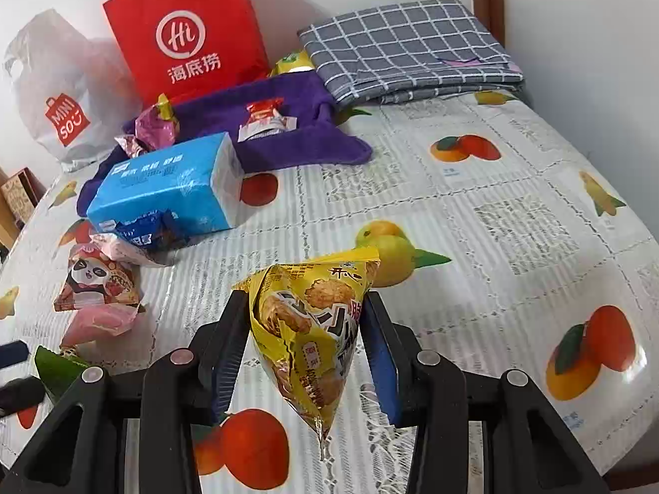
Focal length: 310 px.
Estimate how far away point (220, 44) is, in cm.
41.5
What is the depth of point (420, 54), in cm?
42.1
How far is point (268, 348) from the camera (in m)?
0.089
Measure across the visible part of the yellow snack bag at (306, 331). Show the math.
True size ≈ 3.6 cm
Edge pixels: (249, 315), (354, 345)
Size in pixels = √((354 - 249)² + (345 - 315)²) = 109 px
